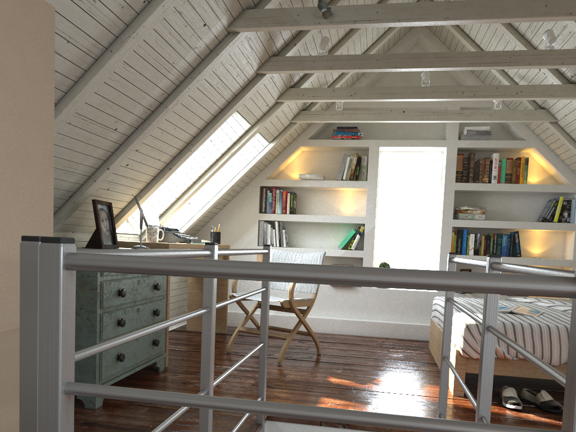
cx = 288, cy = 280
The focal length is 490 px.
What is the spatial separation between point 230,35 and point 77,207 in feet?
4.06

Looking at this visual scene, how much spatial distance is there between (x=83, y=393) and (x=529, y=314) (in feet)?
9.63

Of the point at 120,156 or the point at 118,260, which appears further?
the point at 120,156

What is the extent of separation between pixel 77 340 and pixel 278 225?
274 centimetres

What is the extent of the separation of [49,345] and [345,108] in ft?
14.6

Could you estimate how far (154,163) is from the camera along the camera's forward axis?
10.1 feet

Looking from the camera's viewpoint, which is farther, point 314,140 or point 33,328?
point 314,140

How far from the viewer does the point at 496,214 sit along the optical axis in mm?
4647

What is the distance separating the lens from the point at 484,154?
15.2 feet

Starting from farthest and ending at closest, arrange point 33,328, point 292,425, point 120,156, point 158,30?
point 120,156, point 292,425, point 158,30, point 33,328

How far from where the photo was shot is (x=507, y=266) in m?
1.16

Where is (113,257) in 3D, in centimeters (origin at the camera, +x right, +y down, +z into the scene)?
(-22, -3, 63)

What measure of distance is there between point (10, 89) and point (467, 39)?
12.0 feet

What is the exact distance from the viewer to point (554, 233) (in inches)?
180

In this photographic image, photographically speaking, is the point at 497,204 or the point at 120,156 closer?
the point at 120,156

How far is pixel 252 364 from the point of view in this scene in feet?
11.1

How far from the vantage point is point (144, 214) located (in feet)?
12.7

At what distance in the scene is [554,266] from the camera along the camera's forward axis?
14.4 feet

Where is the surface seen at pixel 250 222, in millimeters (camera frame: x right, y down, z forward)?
(-368, -569, 4867)

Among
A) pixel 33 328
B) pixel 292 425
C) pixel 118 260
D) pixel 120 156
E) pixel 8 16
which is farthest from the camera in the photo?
pixel 120 156

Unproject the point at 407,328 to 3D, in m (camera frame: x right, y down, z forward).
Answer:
(1.11, 0.44, 4.59)

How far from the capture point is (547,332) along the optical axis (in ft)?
8.84

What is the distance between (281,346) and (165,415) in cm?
176
